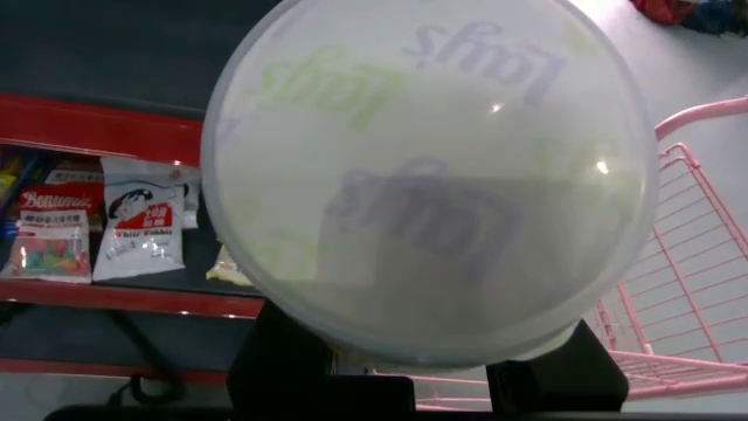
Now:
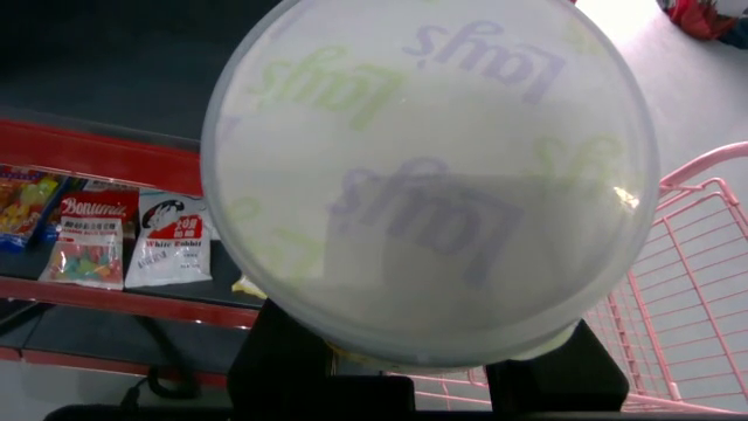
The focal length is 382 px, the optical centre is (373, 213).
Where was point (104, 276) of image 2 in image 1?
[70, 270]
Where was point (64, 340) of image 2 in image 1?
[35, 346]
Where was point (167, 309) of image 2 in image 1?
[139, 301]
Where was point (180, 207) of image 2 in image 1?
[148, 196]
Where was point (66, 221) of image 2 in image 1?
[26, 215]
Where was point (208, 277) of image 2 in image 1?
[181, 266]
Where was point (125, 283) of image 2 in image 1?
[93, 276]
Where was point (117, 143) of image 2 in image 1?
[60, 105]
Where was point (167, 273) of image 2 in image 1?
[138, 263]
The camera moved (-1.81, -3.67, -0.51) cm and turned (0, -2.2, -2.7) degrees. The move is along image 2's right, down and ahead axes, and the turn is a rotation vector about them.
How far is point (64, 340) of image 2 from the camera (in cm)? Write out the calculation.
Same point in image 1: (35, 346)
Lens distortion: small
Without the rotation = (35, 346) rotated by (0, 2.2, 2.7) degrees = (55, 326)
Shift in y = 326 - 340 = -14 px
Pixels from centre = 326 - 213 = 113 px
Depth = (focal length × move down - pixels from centre × move ahead) / shift = (382 × (-3.67) - 113 × (-0.51)) / (-14) = (-1401.94 - (-57.63)) / (-14) = -1344.31 / (-14) = 96.0 cm
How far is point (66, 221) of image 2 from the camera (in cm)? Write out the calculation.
Same point in image 1: (26, 215)
Lens distortion: small
Without the rotation = (26, 215) rotated by (0, 2.2, 2.7) degrees = (52, 199)
Shift in y = 199 - 221 = -22 px
Pixels from centre = 199 - 213 = -14 px
Depth = (focal length × move down - pixels from centre × move ahead) / shift = (382 × (-3.67) - (-14) × (-0.51)) / (-22) = (-1401.94 - 7.14) / (-22) = -1409.08 / (-22) = 64.0 cm
